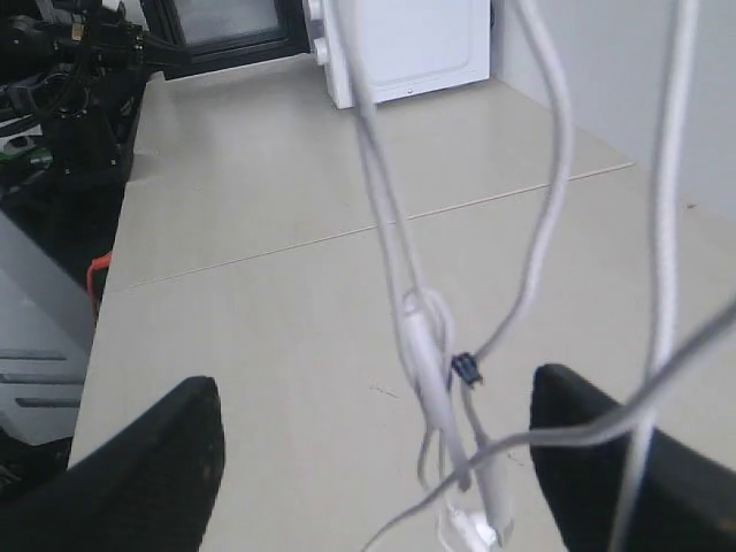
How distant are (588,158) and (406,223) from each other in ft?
0.964

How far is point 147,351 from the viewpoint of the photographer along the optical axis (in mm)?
579

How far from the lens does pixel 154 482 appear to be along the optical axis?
8.7cm

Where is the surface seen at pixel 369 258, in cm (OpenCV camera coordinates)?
(0.4, 0.5, 66.2)

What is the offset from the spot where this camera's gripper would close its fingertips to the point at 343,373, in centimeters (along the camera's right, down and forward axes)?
(-2.3, 7.6, 40.0)

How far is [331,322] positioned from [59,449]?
99.8 centimetres

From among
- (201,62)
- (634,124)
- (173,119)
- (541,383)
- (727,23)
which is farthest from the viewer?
(201,62)

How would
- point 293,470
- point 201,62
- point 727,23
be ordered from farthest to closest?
point 201,62 > point 727,23 > point 293,470

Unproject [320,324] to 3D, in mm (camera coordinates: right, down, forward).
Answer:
(-47, 73, 578)

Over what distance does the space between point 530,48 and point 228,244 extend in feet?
1.866

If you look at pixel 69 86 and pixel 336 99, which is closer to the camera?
pixel 69 86

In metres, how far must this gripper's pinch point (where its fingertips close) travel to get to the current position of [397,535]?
0.317

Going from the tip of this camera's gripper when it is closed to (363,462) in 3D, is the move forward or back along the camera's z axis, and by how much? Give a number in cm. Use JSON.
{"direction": "forward", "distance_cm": 32.2}

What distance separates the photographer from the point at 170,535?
9.3cm

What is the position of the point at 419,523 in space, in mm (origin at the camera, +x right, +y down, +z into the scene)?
(37, 188, 397)

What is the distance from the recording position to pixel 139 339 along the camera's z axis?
59.6 cm

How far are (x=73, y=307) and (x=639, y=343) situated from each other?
109.1 cm

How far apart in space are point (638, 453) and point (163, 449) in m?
0.072

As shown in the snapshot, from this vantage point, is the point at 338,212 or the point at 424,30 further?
the point at 424,30

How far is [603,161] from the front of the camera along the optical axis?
30.61 inches

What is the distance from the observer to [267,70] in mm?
1318

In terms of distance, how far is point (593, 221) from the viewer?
0.666 meters

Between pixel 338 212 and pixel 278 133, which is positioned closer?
pixel 338 212

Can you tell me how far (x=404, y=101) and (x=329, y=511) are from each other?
798 millimetres

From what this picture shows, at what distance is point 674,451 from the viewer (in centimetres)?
8.2

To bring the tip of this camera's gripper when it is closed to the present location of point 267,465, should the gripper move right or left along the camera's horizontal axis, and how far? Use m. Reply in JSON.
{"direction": "left", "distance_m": 0.080}

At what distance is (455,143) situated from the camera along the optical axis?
34.71 inches
